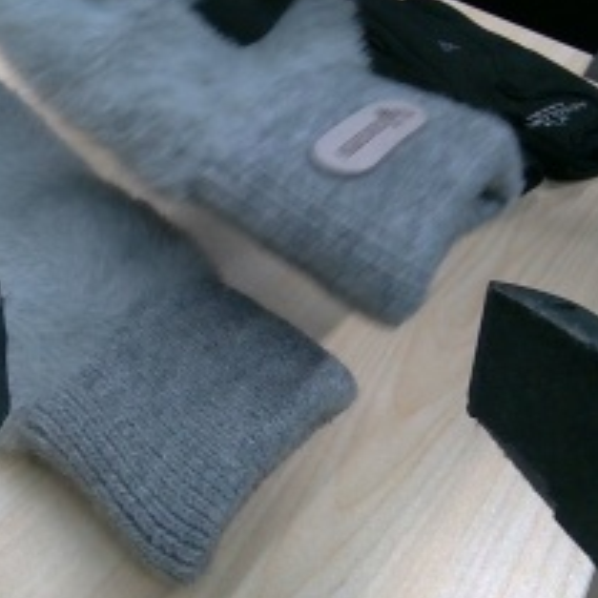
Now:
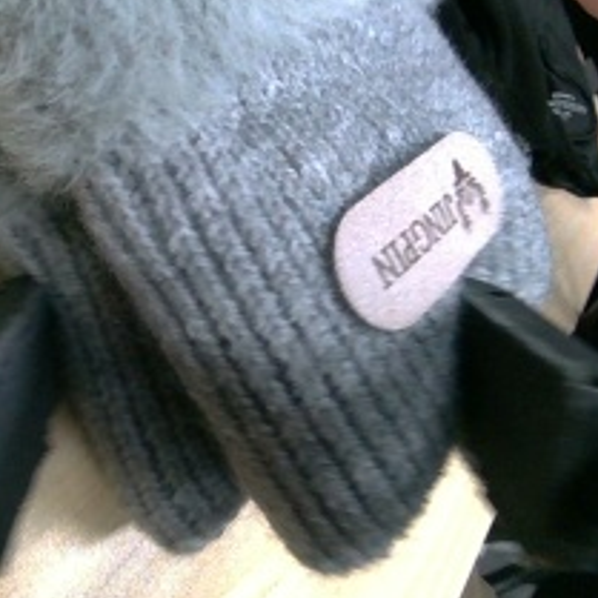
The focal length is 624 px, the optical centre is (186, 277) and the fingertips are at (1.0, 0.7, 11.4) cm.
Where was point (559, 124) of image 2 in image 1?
[558, 131]
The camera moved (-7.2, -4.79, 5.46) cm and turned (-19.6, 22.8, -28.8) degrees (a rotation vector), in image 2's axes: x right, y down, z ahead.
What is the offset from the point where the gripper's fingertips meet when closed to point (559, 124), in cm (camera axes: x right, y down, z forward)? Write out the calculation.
Same point in image 1: (558, 131)
Lens distortion: small
Without the rotation = (558, 131) rotated by (19.6, -22.8, 28.8) degrees = (370, 66)
Disparity in x = 370 − 559 = -189 px
Pixels from centre = 370 − 186 = 184 px
Depth = (focal length × move right − pixels from centre × move ahead) / disparity = (624 × (-7.2) − 184 × 5.46) / (-189) = (-4492.8 − 1004.64) / (-189) = -5497.44 / (-189) = 29.1 cm
Right of the camera ≈ 17.6 cm
Down from the camera ≈ -7.2 cm
Offset = (right, down, depth) − fingertips = (17.6, -7.2, 29.1) − (1.0, 0.7, 11.4) = (16.6, -7.9, 17.7) cm
Is that point where the fingertips would close? no
